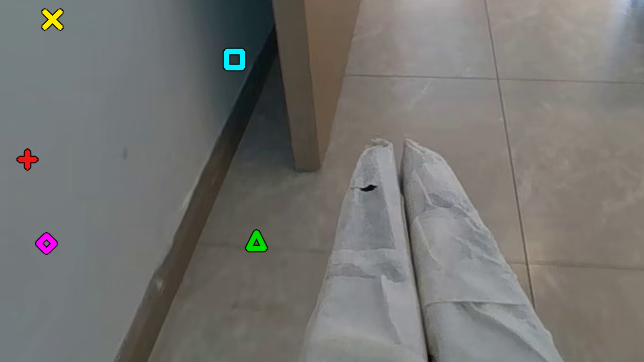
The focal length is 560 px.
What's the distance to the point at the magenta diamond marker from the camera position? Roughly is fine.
63 cm
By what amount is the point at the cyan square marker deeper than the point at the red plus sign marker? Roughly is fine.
66 cm
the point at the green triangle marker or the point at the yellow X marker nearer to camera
the point at the yellow X marker
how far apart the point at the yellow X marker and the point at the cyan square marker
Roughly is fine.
64 cm
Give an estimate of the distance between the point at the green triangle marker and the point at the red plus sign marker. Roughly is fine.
50 cm
